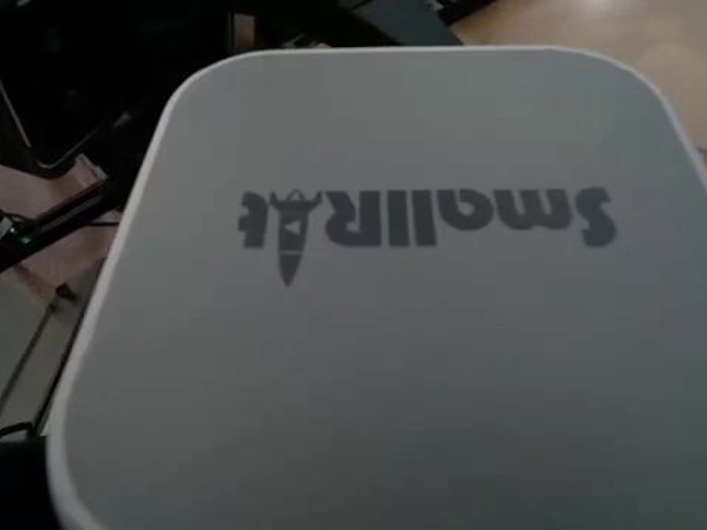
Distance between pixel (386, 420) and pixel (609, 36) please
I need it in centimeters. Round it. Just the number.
43

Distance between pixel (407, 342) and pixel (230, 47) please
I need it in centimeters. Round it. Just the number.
14

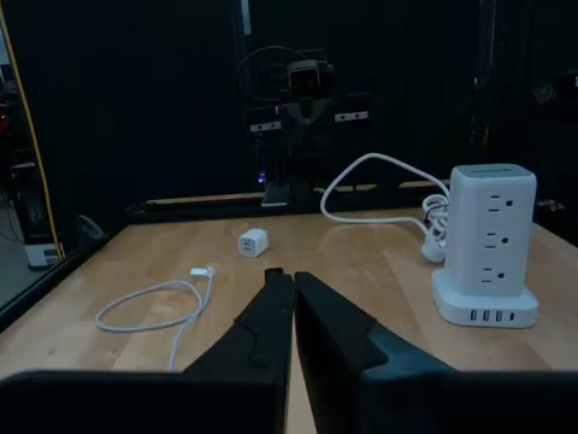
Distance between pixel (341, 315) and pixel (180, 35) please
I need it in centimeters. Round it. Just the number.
126

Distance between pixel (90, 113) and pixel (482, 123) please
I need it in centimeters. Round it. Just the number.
118

